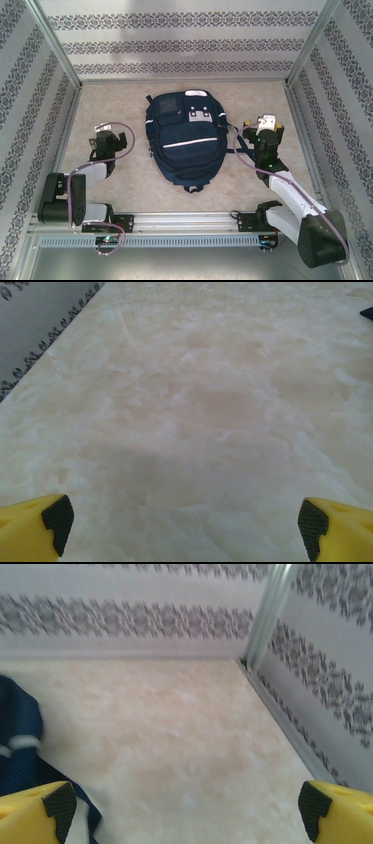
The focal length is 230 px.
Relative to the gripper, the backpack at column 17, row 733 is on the left.
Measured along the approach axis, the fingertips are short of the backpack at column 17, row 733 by fourteen centimetres.
